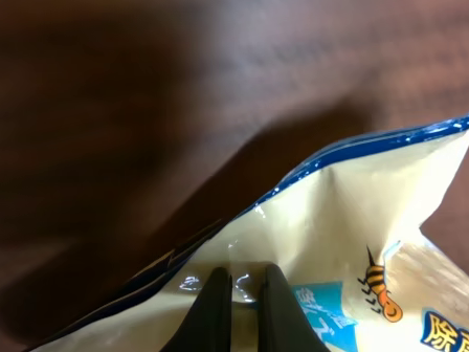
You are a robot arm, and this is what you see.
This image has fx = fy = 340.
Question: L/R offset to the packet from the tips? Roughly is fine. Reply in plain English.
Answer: The lateral offset of the packet from the gripper fingertips is 41 millimetres to the right.

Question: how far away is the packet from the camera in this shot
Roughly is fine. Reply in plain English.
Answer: From the look of it, the packet is 92 millimetres from the camera.

